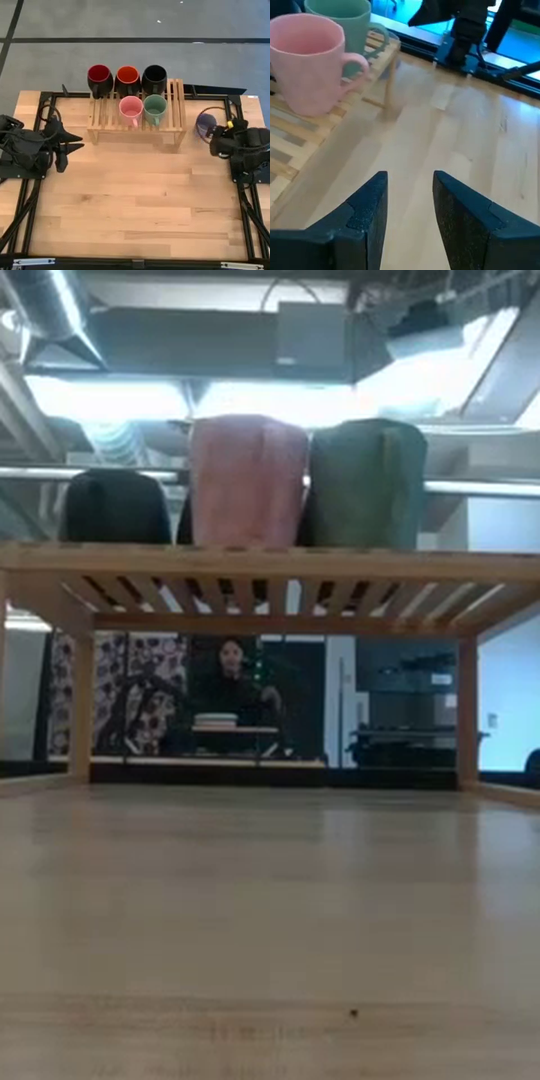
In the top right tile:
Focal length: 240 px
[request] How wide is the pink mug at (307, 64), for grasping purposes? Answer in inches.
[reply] I'd estimate 3.7 inches.
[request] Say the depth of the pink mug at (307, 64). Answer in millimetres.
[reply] I'd say 248 millimetres.
